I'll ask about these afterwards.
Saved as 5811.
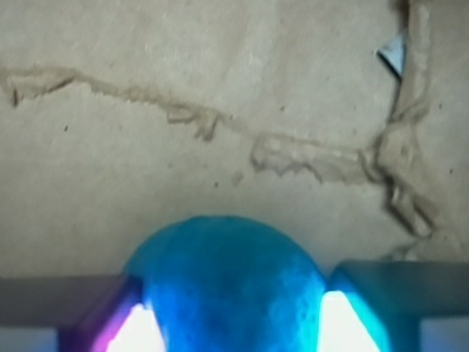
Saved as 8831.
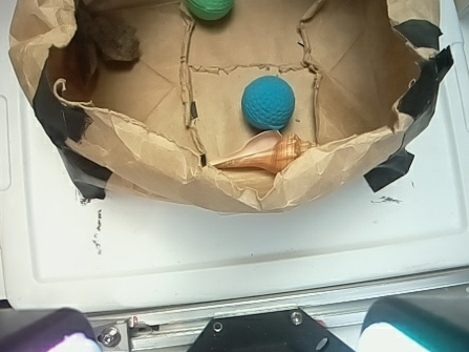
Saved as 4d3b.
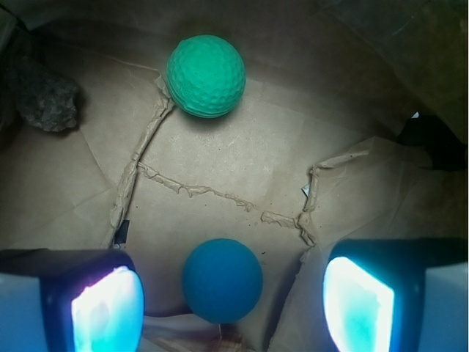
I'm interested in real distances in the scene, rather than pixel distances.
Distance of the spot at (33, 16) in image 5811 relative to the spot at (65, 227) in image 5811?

3.9 centimeters

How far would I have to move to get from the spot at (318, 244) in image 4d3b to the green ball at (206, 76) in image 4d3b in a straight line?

11.3 centimeters

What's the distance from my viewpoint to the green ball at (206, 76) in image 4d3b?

10.9 centimeters

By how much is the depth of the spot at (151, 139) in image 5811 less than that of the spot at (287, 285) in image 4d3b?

6.8 centimeters

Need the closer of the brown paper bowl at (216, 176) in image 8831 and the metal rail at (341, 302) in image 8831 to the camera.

the brown paper bowl

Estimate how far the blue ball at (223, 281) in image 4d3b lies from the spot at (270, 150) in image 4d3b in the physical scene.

7.9 centimeters

